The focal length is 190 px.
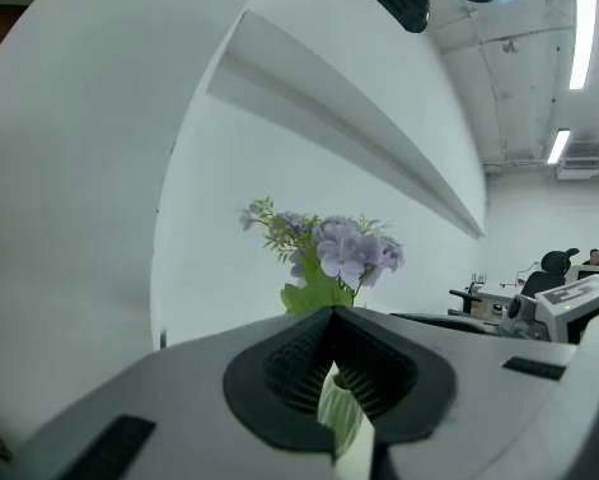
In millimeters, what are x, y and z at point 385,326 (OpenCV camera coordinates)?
(40, 42, 83)

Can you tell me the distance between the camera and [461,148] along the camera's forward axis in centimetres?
128.0

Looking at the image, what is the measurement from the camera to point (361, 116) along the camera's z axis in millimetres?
568

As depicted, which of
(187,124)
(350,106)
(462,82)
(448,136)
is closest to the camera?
(187,124)

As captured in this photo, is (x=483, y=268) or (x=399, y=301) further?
(x=483, y=268)

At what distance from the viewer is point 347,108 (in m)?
0.543

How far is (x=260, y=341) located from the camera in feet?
0.257

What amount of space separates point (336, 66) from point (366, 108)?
19.1 cm

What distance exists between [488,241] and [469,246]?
5.705ft

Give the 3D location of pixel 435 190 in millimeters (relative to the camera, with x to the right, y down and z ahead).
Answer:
(996, -348, 1164)

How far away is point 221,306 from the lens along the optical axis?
462 millimetres

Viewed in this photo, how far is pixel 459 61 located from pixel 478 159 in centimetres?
203.3

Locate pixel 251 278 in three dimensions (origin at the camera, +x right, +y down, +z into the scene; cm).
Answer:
(-12.6, 10.0, 50.1)

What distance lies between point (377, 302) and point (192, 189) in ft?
2.831

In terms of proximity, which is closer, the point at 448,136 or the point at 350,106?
the point at 350,106

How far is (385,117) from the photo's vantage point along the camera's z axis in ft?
1.767

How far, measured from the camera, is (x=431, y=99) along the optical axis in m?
0.802

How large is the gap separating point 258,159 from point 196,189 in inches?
6.78

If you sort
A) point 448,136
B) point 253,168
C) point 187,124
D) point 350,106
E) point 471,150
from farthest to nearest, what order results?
point 471,150
point 448,136
point 350,106
point 253,168
point 187,124

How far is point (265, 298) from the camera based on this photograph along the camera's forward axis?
1.735 feet

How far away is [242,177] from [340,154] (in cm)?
36.9

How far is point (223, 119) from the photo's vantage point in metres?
0.404

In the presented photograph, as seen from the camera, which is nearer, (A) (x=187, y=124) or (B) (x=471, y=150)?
(A) (x=187, y=124)
